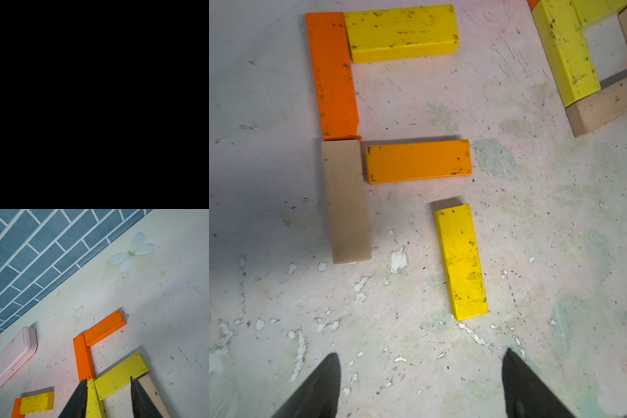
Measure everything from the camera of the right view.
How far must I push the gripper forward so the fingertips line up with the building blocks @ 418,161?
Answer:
It's 5.1 in.
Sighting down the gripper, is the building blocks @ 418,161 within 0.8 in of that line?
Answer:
no
